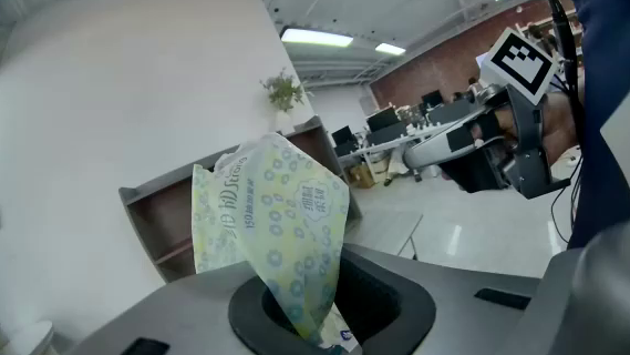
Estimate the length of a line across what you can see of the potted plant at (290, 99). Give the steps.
True size ≈ 16.1 cm
Opposite edges: (272, 105), (303, 95)
Apparent size = √((303 - 272)² + (105 - 95)²) = 33 px
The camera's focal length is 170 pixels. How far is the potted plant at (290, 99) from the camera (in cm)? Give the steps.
Depth = focal length · true size / apparent size = 170 · 16.1 / 33 = 82.9 cm
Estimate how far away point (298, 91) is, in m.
0.80
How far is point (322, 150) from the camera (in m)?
0.89
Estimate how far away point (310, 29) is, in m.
1.71
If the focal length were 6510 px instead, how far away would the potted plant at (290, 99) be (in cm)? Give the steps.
Depth = focal length · true size / apparent size = 6510 · 16.1 / 33 = 3176.1 cm
